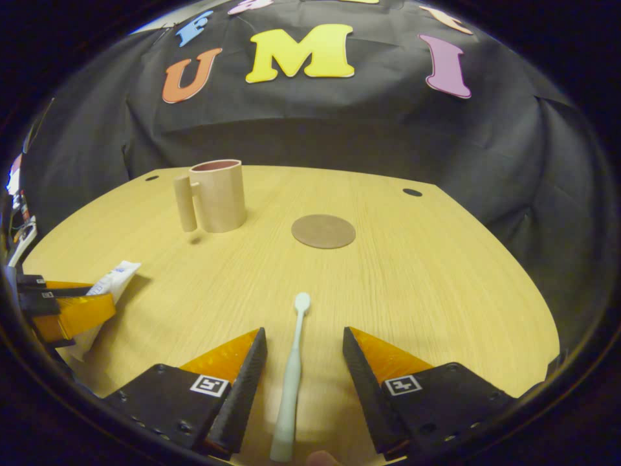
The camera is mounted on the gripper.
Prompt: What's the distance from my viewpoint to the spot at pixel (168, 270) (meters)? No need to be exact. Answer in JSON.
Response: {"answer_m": 0.19}

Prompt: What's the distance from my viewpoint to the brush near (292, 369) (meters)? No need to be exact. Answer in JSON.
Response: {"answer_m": 0.11}

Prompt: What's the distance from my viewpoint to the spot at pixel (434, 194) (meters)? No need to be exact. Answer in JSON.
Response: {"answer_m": 0.48}

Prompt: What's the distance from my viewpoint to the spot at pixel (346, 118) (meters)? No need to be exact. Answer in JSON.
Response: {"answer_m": 0.50}

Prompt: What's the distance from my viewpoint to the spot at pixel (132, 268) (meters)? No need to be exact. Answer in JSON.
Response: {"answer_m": 0.16}

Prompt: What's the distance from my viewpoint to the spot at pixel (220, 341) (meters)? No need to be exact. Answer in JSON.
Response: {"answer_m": 0.13}

